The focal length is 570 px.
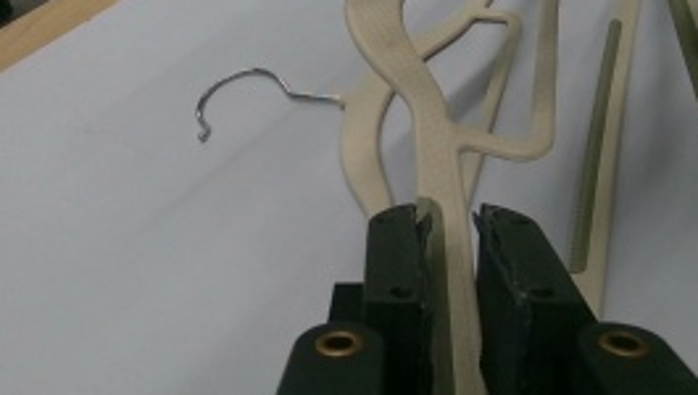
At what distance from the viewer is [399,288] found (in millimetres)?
79

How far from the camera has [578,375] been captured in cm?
6.7

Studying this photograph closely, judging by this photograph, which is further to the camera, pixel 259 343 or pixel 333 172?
pixel 333 172

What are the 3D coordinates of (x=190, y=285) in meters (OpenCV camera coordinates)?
(-0.064, 0.036, 0.237)

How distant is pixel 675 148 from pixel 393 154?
0.118 metres

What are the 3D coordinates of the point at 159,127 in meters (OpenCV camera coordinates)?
(-0.097, -0.036, 0.302)

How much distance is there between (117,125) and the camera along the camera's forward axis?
312mm

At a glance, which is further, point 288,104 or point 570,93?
point 288,104

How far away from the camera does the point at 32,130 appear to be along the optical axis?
0.323 metres

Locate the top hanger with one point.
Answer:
(425, 90)

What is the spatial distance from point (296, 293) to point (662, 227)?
0.464 ft

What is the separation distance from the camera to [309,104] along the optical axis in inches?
11.42

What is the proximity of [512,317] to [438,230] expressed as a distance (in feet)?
0.097

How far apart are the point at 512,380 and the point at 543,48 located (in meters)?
0.233

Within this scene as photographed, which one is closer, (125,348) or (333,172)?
(125,348)

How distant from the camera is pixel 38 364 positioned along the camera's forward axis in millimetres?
229

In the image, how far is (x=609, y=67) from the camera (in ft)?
0.843

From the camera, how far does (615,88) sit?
250 mm
